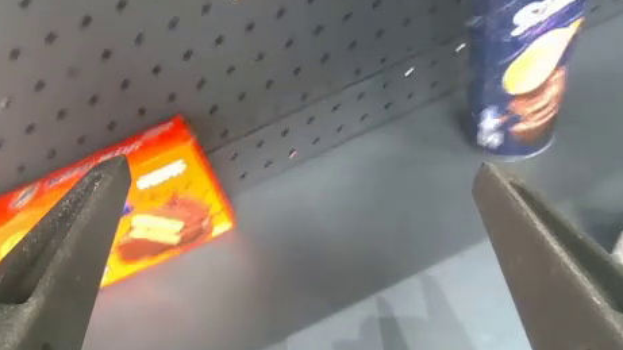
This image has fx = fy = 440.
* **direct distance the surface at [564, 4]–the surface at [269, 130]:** 22 cm
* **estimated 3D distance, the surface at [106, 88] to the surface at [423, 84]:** 28 cm
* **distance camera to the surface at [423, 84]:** 43 cm
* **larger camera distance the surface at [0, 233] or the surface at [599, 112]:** The surface at [599, 112]
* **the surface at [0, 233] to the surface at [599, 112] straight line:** 47 cm
